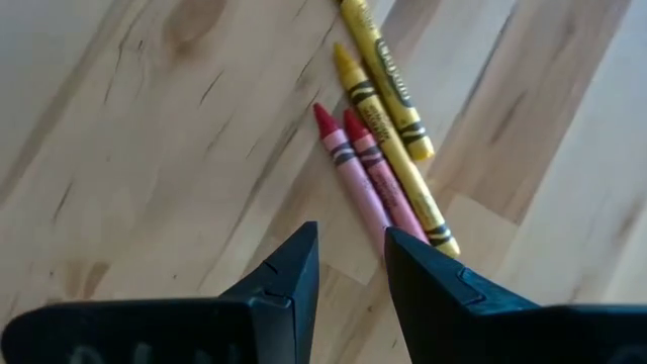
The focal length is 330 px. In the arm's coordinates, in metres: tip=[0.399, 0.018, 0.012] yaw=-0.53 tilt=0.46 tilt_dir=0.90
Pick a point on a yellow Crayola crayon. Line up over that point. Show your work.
Yellow Crayola crayon: pixel (378, 50)
Where the gripper would land: (353, 235)
Error right in the picture ~ 0.010 m
Error up in the picture ~ 0.073 m
Picture right, in the arm's axes = (cos(yaw), sin(yaw)) = (cos(-0.53), sin(-0.53)) = (0.863, -0.506)
Picture up, in the arm's axes = (-sin(yaw), cos(yaw)) = (0.506, 0.863)
Move = error right * picture right + error up * picture up = 0.010 * (0.863, -0.506) + 0.073 * (0.506, 0.863) = (0.046, 0.058) m
New position = tip + move = (0.399, 0.018) + (0.046, 0.058) = (0.445, 0.076) m
Length of the move = sqrt(0.046**2 + 0.058**2) = 0.074 m
Lined up already (within 0.02 m)? 0.074 >= 0.02, so no
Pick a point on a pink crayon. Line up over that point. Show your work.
Pink crayon: pixel (351, 171)
Where the gripper would land: (353, 235)
Error right in the picture ~ -0.001 m
Error up in the picture ~ 0.025 m
Picture right, in the arm's axes = (cos(yaw), sin(yaw)) = (cos(-0.53), sin(-0.53)) = (0.863, -0.506)
Picture up, in the arm's axes = (-sin(yaw), cos(yaw)) = (0.506, 0.863)
Move = error right * picture right + error up * picture up = -0.001 * (0.863, -0.506) + 0.025 * (0.506, 0.863) = (0.012, 0.022) m
New position = tip + move = (0.399, 0.018) + (0.012, 0.022) = (0.411, 0.040) m
Length of the move = sqrt(0.012**2 + 0.022**2) = 0.025 m
Lined up already (within 0.02 m)? 0.025 >= 0.02, so no
